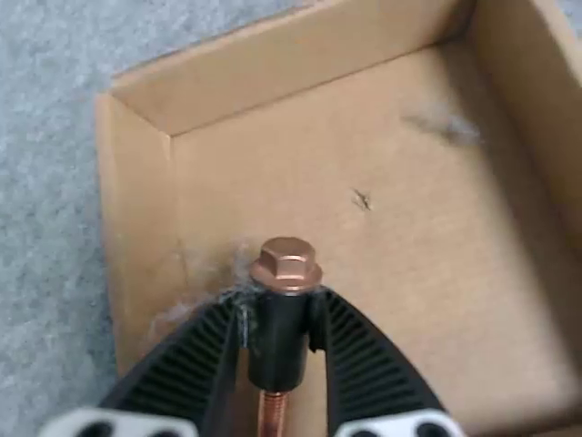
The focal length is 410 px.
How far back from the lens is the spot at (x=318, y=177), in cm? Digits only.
17.8

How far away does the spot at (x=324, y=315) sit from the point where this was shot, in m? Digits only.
0.112

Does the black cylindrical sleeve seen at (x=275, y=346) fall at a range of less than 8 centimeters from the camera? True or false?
false

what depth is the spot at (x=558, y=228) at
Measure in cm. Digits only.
15.3

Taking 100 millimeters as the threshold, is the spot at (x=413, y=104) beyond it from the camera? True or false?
true

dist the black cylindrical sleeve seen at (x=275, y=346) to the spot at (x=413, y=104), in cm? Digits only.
12.1

